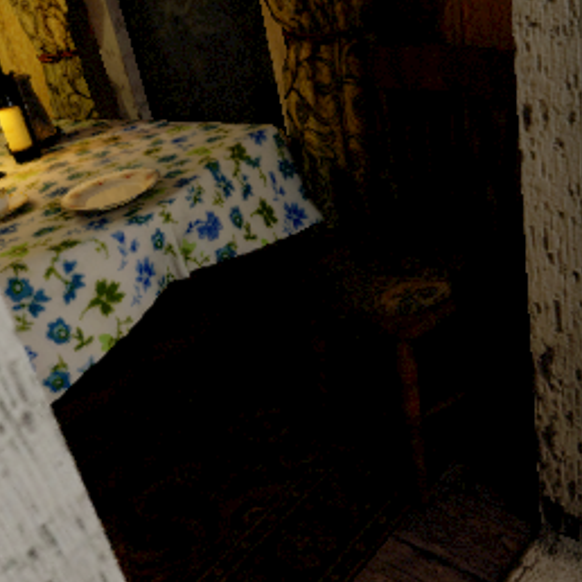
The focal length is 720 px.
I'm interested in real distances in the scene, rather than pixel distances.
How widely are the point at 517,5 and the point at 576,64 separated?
141 millimetres

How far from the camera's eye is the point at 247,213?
2.23 meters

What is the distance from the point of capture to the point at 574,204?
4.54 feet

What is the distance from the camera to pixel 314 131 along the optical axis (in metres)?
2.29

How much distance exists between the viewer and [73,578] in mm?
495

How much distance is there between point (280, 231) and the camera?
233 centimetres

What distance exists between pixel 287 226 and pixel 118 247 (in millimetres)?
656

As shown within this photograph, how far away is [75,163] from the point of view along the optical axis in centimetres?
251

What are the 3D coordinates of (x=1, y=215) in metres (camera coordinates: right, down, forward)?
(-0.88, -0.23, 2.10)

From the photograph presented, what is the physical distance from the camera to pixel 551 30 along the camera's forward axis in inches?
49.3

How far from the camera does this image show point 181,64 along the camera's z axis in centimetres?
287

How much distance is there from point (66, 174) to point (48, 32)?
3.02 feet

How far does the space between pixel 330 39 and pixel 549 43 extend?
941 mm

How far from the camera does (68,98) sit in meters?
3.09

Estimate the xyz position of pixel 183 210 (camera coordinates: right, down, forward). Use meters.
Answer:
(-0.31, -0.23, 2.01)

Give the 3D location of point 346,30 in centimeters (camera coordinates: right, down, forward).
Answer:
(14, -74, 206)
